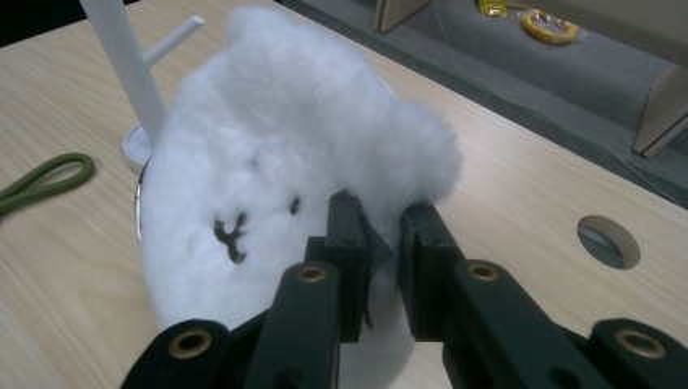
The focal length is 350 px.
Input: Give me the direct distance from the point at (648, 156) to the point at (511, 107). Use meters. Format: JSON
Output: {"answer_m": 0.540}
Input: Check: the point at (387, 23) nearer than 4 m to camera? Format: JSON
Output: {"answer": true}
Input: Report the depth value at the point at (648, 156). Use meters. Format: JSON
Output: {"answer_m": 1.369}
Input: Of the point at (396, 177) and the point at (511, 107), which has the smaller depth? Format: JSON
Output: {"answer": "point at (396, 177)"}
